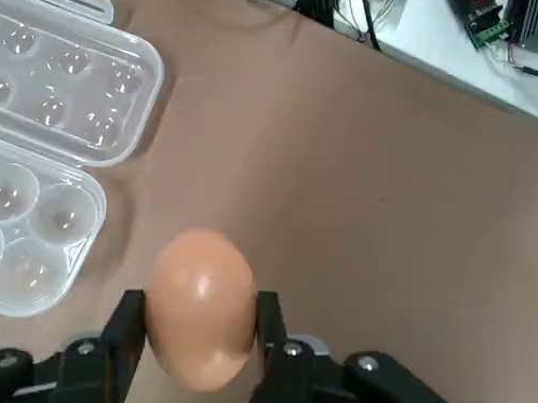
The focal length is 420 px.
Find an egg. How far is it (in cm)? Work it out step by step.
Position in the image: (202, 287)
Opposite edges: (200, 230), (200, 391)
Apparent size = 391 - 230 = 161 px
Actual size ~ 5.8 cm
Depth = focal length * actual size / apparent size = 420 * 5.8 / 161 = 15.1 cm
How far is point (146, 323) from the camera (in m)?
0.15
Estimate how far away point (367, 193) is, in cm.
35.4
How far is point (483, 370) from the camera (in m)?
0.34
